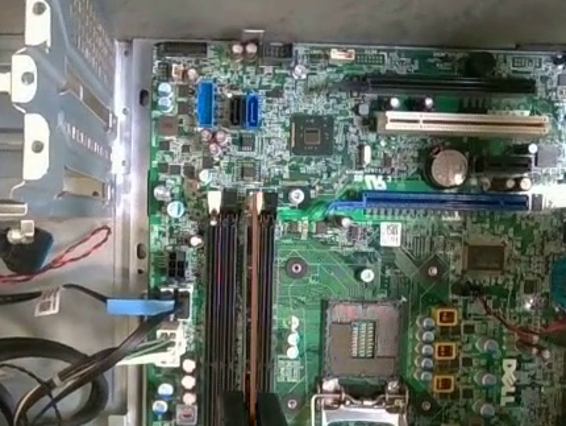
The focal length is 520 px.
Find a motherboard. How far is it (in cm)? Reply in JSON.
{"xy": [361, 205], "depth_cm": 27.8}
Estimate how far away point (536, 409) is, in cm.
29.1
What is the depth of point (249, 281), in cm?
27.8
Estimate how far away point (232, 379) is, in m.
0.281
